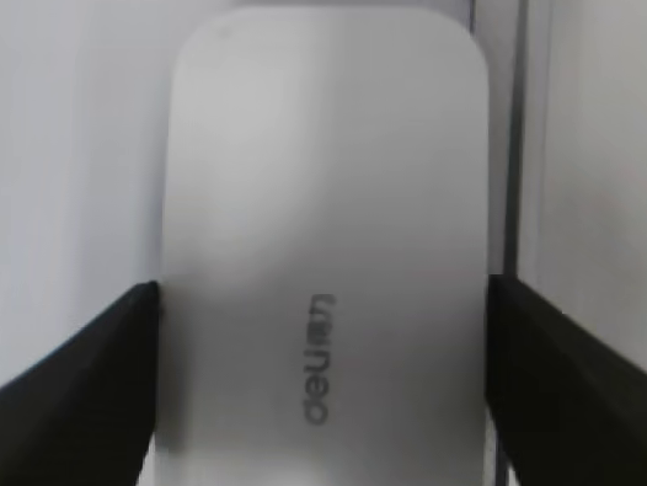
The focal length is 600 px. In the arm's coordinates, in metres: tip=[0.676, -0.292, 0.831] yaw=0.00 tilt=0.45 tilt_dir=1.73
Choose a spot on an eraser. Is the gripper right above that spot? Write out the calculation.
Eraser: at (327, 203)
Going straight down, the gripper lands at: (322, 319)
Gap right in the image: about 0.002 m
Gap up in the image: about 0.023 m
Image right, in the arm's axes = (cos(yaw), sin(yaw)) = (cos(0.00), sin(0.00)) = (1.000, 0.000)
Image up, in the arm's axes = (-sin(yaw), cos(yaw)) = (0.000, 1.000)
Move = gap right * image right + gap up * image up = 0.002 * (1.000, 0.000) + 0.023 * (0.000, 1.000) = (0.002, 0.023) m
Target = tip + move = (0.676, -0.292) + (0.002, 0.023) = (0.678, -0.269) m
Distance to move = sqrt(0.002^2 + 0.023^2) = 0.023 m
Lined up (within 0.02 m)? 0.023 >= 0.02, so no
